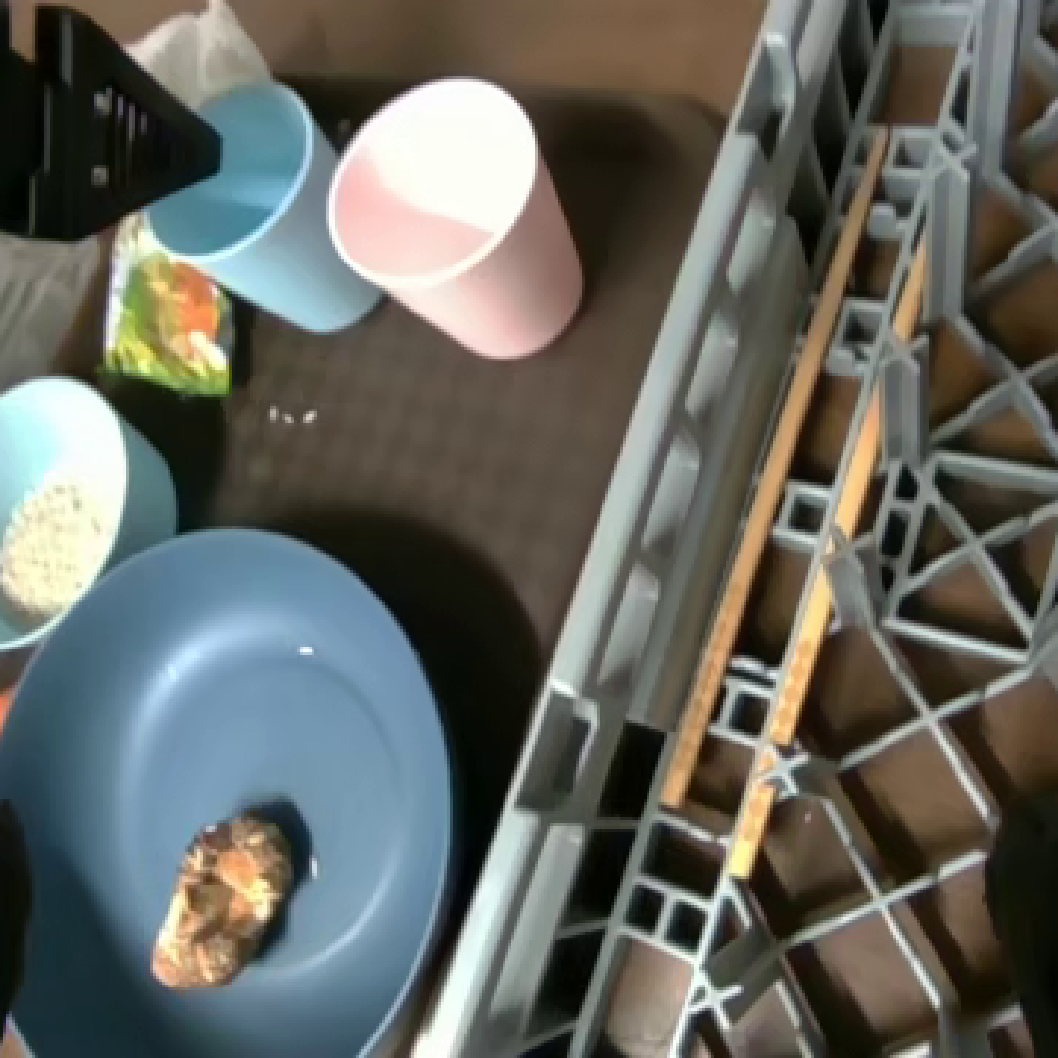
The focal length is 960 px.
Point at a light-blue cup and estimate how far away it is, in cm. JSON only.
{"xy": [257, 239], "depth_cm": 33.8}
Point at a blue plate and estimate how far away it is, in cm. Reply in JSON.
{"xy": [224, 692], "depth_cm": 38.8}
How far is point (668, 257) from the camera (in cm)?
36.8
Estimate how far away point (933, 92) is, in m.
0.34
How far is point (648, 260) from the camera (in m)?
0.37
